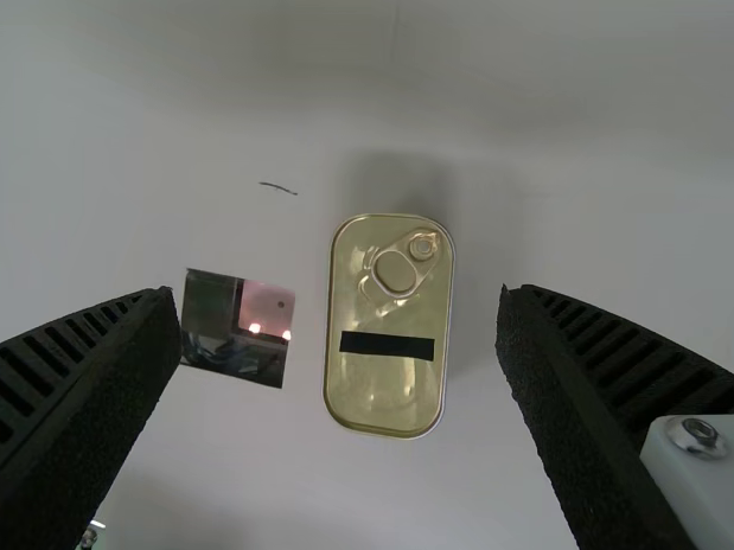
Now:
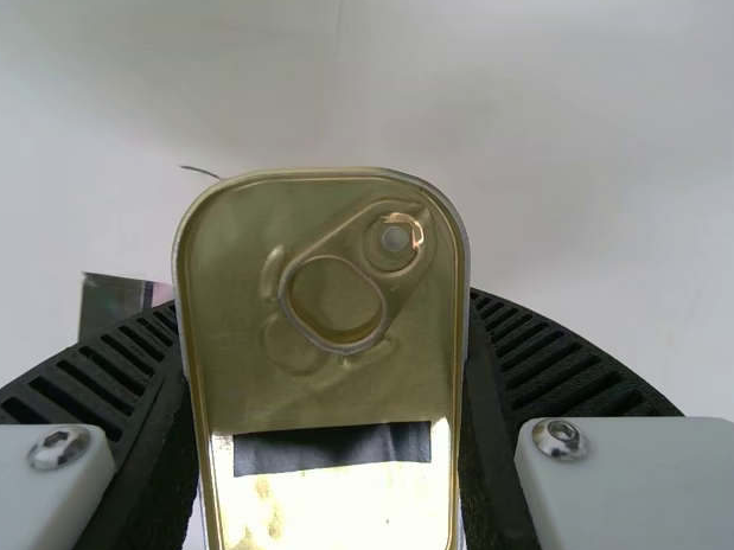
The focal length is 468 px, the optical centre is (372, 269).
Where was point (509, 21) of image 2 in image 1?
[551, 43]
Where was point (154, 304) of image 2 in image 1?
[244, 298]
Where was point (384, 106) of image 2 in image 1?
[433, 126]
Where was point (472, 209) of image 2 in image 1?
[514, 218]
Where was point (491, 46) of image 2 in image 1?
[533, 67]
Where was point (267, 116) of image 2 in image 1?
[332, 139]
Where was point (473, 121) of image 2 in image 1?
[515, 137]
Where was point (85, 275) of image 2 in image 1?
[188, 270]
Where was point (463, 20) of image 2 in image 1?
[506, 45]
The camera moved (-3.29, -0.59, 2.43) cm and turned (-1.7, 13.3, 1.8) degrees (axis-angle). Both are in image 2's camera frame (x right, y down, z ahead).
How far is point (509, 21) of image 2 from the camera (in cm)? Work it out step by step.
In image 1: (551, 43)
Lens distortion: small
Without the rotation = (551, 43) rotated by (1.7, -13.3, -1.8) degrees = (429, 35)
Shift in x = 429 - 509 = -80 px
Pixels from centre = 429 - 372 = 57 px
Depth = (focal length × move right - pixels from centre × move ahead) / shift = (468 × (-3.29) - 57 × 2.43) / (-80) = (-1539.72 - 138.51) / (-80) = -1678.23 / (-80) = 21.0 cm
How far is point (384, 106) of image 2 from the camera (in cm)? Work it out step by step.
In image 1: (433, 126)
Lens distortion: small
Without the rotation = (433, 126) rotated by (1.7, -13.3, -1.8) degrees = (319, 111)
Shift in x = 319 - 384 = -65 px
Pixels from centre = 319 - 372 = -53 px
Depth = (focal length × move right - pixels from centre × move ahead) / shift = (468 × (-3.29) - (-53) × 2.43) / (-65) = (-1539.72 - (-128.79)) / (-65) = -1410.93 / (-65) = 21.7 cm
